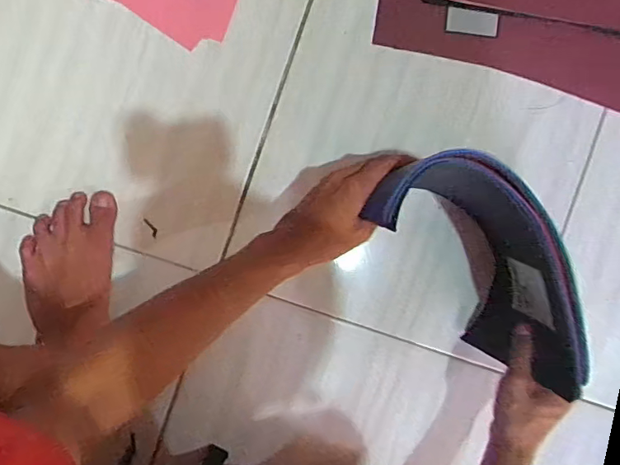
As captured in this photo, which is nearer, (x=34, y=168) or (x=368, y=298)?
(x=34, y=168)

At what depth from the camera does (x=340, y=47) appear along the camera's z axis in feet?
2.06

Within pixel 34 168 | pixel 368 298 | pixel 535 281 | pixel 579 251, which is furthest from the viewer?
pixel 579 251

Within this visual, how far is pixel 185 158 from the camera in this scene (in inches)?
24.48

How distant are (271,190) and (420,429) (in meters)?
0.34

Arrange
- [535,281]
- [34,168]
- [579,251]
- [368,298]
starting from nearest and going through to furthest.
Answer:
[535,281], [34,168], [368,298], [579,251]

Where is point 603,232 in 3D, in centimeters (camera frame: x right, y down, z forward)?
(41.6, 0.1, 72.7)

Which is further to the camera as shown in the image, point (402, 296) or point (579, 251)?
point (579, 251)

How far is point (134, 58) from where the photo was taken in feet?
1.99

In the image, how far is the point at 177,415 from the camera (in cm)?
62.3

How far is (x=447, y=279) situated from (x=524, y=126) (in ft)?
0.75

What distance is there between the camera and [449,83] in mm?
621

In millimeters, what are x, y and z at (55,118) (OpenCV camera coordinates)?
(-298, -134, 602)

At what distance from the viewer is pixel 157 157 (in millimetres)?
619

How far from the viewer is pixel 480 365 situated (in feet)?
2.06

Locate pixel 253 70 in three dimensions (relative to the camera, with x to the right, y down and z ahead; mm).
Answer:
(-68, -196, 622)

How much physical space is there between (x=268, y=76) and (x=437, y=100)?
0.682ft

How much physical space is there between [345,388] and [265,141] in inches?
12.52

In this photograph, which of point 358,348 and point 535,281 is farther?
point 358,348

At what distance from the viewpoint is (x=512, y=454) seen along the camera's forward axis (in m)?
0.53

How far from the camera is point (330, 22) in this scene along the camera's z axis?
2.041ft

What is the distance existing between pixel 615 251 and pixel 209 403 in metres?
0.61

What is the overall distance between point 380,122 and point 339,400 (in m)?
0.35
